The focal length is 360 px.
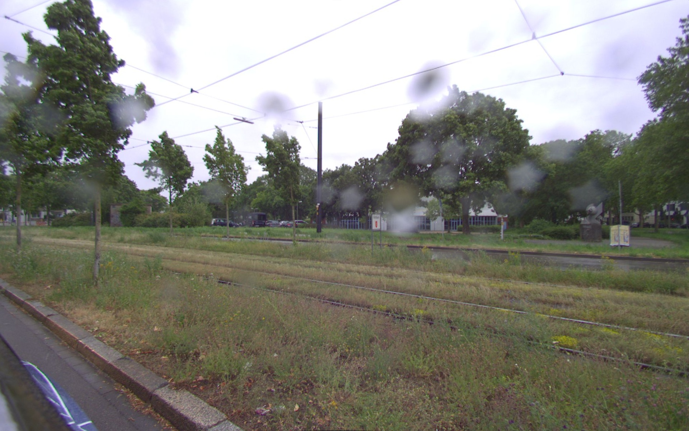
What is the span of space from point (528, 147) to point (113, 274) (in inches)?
1155

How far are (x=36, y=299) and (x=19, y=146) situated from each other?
345 inches

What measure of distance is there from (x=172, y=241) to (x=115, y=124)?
17.1 m

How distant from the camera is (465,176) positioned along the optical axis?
95.6 ft

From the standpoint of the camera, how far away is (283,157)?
55.3ft

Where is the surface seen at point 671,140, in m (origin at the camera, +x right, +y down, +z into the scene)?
(24.78, -5.32, 26.68)

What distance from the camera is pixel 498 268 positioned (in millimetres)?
9811

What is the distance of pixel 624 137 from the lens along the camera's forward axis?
6193 cm

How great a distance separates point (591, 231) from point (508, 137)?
1165 centimetres

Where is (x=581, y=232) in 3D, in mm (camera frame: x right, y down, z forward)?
(21214, 1585, 31274)

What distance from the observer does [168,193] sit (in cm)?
2412

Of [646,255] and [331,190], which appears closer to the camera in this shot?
[646,255]

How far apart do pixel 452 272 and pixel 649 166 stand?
3491cm

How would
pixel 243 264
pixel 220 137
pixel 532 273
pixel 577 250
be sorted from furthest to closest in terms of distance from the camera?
pixel 220 137
pixel 577 250
pixel 243 264
pixel 532 273

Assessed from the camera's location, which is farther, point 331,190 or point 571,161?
point 331,190

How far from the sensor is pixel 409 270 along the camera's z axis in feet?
33.3

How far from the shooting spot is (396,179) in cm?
3392

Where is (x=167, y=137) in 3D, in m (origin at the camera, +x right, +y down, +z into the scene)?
(-11.84, -5.17, 24.74)

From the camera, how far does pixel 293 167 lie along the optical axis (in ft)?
57.3

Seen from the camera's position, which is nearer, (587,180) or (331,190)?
(587,180)

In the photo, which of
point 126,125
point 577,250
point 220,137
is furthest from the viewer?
point 220,137

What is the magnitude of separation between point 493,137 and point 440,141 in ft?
19.8

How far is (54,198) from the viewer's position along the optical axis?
5364cm
